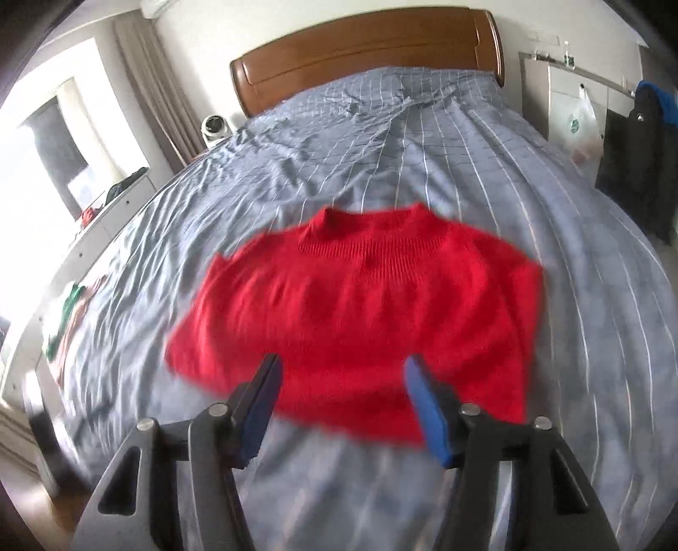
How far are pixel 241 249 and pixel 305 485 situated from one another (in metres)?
0.309

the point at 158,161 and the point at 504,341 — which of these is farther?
the point at 158,161

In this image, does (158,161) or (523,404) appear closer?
(523,404)

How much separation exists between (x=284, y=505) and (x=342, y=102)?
1.321 metres

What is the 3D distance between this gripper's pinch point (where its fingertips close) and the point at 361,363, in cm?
8.1

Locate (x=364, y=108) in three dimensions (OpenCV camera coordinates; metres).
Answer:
(0.088, -0.759, 0.893)

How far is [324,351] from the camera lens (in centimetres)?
21.7

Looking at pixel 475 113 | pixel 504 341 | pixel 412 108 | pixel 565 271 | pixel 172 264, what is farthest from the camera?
pixel 412 108

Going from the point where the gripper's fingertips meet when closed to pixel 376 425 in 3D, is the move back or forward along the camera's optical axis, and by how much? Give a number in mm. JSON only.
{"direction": "forward", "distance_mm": 42}

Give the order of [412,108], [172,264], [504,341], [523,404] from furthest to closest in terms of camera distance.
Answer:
[412,108]
[172,264]
[504,341]
[523,404]

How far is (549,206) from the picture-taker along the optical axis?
26.5 centimetres

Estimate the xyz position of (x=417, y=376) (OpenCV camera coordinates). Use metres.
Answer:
(0.030, 0.035, 0.100)

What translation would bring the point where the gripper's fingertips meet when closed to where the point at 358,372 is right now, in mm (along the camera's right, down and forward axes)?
(11, 28, 72)

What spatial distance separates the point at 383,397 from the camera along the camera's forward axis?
18.3 centimetres

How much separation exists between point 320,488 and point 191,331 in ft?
0.712

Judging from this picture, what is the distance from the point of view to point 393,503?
0.133 m

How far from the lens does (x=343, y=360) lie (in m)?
0.210

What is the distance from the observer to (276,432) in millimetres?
187

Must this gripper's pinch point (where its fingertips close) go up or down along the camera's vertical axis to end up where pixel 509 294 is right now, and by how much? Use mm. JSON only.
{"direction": "up", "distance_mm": 33}

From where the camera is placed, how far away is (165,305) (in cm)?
33.8

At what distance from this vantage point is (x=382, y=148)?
0.497 meters

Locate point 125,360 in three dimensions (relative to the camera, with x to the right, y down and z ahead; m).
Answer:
(-0.328, 0.103, 0.283)

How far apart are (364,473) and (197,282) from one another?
1.107ft

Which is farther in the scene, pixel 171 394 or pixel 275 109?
pixel 275 109

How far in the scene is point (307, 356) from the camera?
0.712 feet

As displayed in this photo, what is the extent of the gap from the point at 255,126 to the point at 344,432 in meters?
1.497

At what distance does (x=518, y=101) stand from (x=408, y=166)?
60.62 inches
